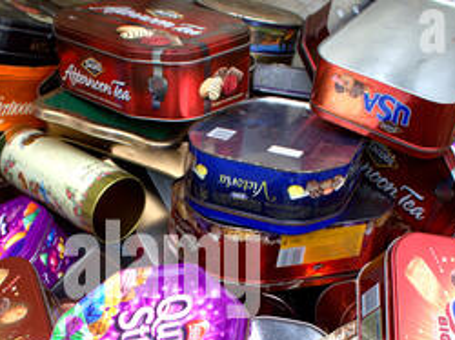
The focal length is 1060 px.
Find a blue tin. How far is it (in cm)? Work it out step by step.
Position in the image: (272, 166)
Endpoints: (193, 160), (359, 173)
Span in pixels = sqrt((359 - 193)^2 + (173 - 160)^2) = 167 px
Real span ≈ 18.2 cm
Distance = focal length * real span / span in pixels = 1060 * 18.2 / 167 = 115.5 cm
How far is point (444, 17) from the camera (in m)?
1.248
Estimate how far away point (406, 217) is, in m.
1.235
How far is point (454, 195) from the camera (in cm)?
119.0
